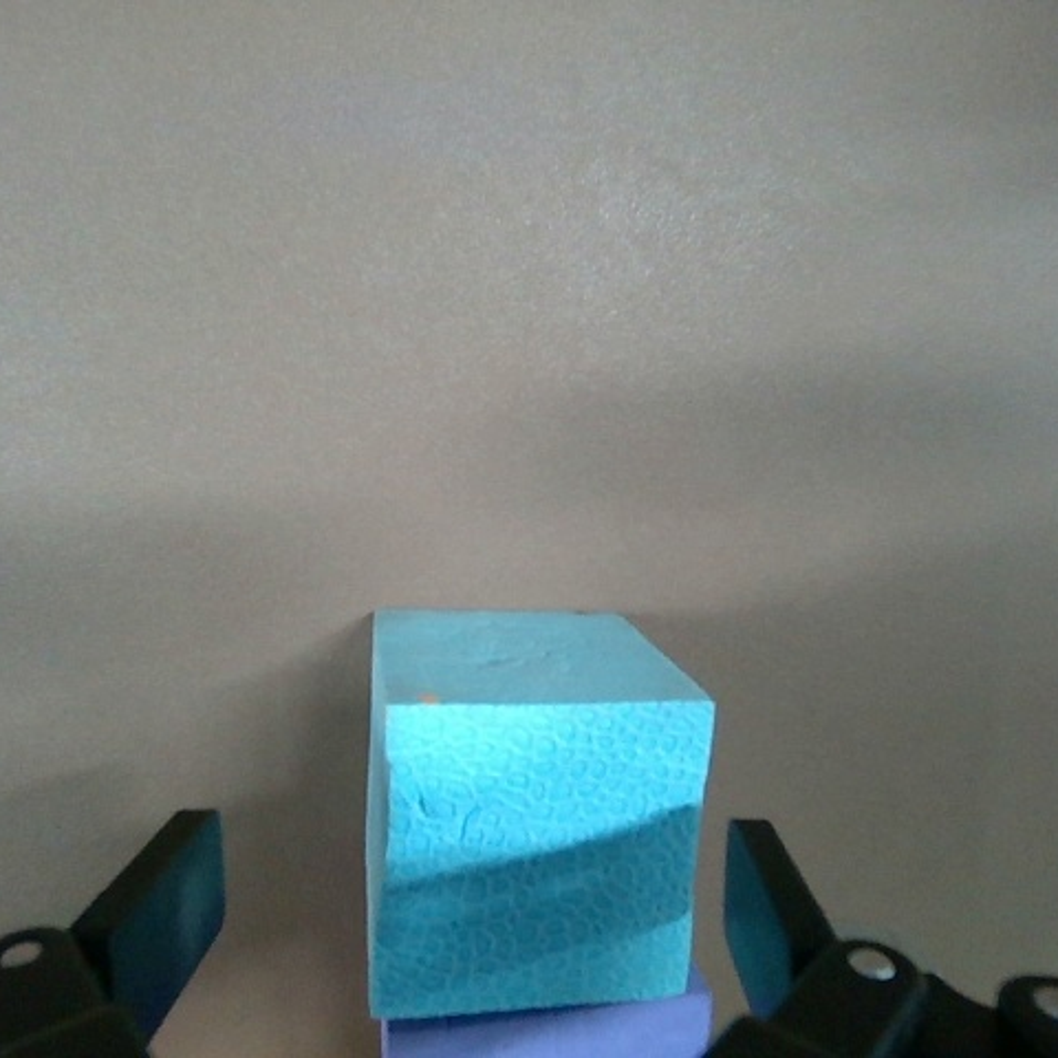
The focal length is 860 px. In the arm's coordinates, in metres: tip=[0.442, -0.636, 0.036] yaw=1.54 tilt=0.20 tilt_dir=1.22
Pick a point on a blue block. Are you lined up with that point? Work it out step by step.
Blue block: pixel (538, 739)
Where the gripper would land: (475, 861)
Gap right in the picture ≈ 0.009 m
Gap up in the picture ≈ 0.033 m
Picture right, in the arm's axes = (cos(yaw), sin(yaw)) = (cos(1.54), sin(1.54)) = (0.031, 1.000)
Picture up, in the arm's axes = (-sin(yaw), cos(yaw)) = (-1.000, 0.031)
Move = gap right · picture right + gap up · picture up = 0.009 · (0.031, 1.000) + 0.033 · (-1.000, 0.031) = (-0.033, 0.010) m
New position = tip + move = (0.442, -0.636) + (-0.033, 0.010) = (0.409, -0.626) m
Distance to move = √((-0.033)² + 0.010²) = 0.034 m
Lined up (within 0.02 m)? 0.034 ≥ 0.02, so no
